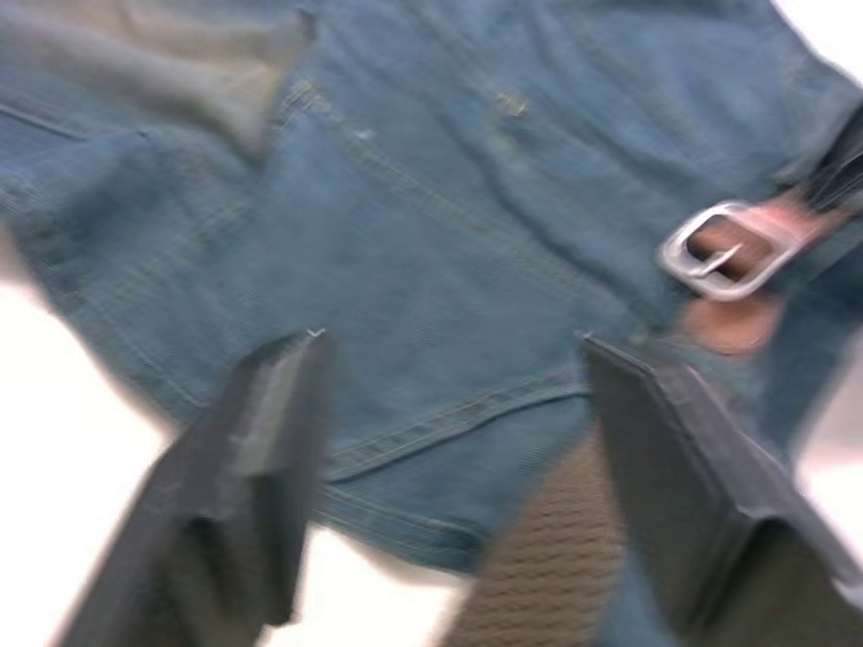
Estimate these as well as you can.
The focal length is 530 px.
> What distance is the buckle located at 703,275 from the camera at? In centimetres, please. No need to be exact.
23 centimetres
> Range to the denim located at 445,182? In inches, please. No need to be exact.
10 inches
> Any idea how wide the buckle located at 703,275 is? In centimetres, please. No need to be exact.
5 centimetres
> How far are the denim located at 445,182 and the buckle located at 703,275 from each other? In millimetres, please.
123 millimetres
